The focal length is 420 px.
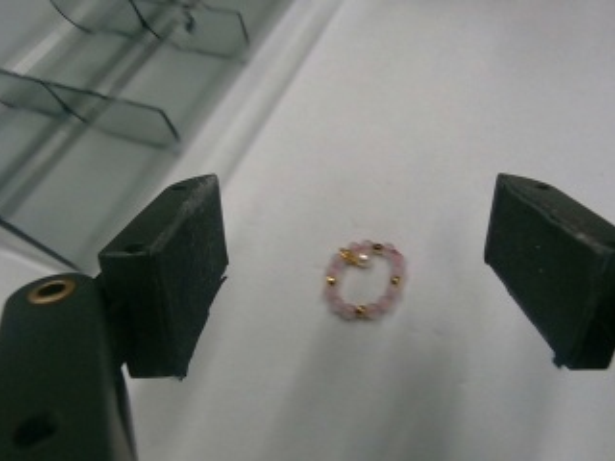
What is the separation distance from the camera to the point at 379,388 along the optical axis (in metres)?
0.12

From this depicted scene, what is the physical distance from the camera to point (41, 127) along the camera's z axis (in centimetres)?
19.5

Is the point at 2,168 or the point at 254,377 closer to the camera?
the point at 254,377

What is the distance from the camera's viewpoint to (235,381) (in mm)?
130

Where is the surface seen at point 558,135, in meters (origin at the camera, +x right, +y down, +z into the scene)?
(0.096, -0.036, 0.153)

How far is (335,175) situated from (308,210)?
0.02 metres

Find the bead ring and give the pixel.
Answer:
(364, 281)

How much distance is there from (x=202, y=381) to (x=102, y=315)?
72 mm

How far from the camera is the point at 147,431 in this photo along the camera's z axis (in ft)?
0.42

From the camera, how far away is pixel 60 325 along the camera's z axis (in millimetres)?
63

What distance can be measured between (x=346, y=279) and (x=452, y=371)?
1.71 inches

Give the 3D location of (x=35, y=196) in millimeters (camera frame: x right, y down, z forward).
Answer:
(-112, -14, 179)

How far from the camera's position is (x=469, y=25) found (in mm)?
190

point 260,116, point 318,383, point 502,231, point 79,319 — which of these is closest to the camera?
point 79,319

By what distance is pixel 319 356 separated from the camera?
0.422ft

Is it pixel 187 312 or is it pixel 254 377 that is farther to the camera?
pixel 254 377

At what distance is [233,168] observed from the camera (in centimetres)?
17.1

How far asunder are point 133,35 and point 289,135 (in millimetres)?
100
